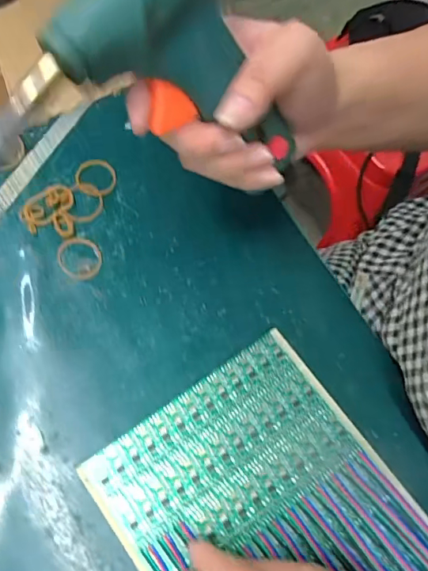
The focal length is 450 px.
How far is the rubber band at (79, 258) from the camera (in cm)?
33.4
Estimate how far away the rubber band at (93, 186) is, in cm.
35.2
